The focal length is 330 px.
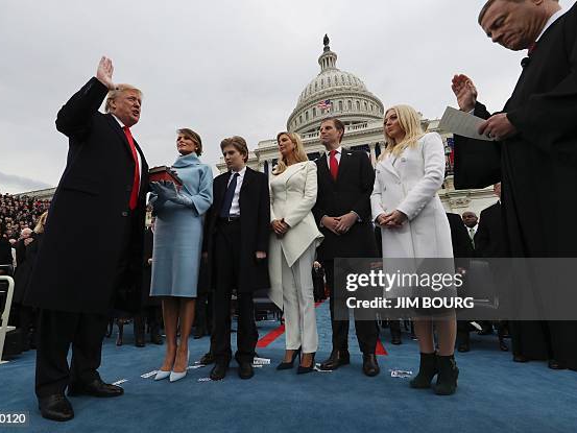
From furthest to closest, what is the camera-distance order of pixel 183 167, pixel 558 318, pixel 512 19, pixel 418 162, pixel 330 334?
pixel 330 334
pixel 183 167
pixel 418 162
pixel 512 19
pixel 558 318

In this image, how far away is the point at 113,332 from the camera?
600 cm

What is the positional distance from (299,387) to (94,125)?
7.23 ft

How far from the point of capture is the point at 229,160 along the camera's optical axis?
307 cm

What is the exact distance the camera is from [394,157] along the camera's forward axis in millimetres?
2473

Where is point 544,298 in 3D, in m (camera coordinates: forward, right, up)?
(1.13, 0.86, -0.28)

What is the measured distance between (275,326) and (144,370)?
3856 mm

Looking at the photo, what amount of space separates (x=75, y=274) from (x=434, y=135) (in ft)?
8.35

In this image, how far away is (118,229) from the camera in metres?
2.02

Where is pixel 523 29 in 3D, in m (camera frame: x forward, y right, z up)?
(1.30, 0.91, 0.73)

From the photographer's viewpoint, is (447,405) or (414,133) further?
(414,133)

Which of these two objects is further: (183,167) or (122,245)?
(183,167)

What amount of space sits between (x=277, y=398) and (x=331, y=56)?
73563 millimetres

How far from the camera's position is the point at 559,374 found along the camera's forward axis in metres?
2.86

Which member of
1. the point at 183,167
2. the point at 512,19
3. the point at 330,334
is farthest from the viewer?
the point at 330,334

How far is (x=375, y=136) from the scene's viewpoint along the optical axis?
143 ft

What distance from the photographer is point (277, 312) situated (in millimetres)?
7479

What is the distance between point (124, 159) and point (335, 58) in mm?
73543

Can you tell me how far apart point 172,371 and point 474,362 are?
2797mm

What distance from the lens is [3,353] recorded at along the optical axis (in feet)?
10.9

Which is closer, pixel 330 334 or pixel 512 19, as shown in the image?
pixel 512 19

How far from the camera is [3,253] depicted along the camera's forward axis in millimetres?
4781

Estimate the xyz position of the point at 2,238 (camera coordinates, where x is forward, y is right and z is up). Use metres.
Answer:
(5.08, -4.61, -0.35)
